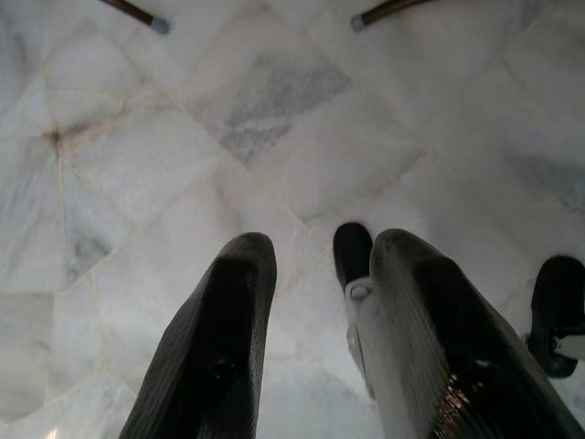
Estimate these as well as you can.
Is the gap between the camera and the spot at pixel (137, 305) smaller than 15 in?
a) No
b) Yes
a)
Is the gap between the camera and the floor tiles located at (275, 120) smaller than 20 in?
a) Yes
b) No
b)
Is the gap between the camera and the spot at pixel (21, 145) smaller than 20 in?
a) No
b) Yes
a)
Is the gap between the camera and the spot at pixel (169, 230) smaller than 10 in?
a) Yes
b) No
b)
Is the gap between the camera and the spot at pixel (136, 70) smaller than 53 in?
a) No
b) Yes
b)
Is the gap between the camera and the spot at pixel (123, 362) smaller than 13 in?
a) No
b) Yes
a)
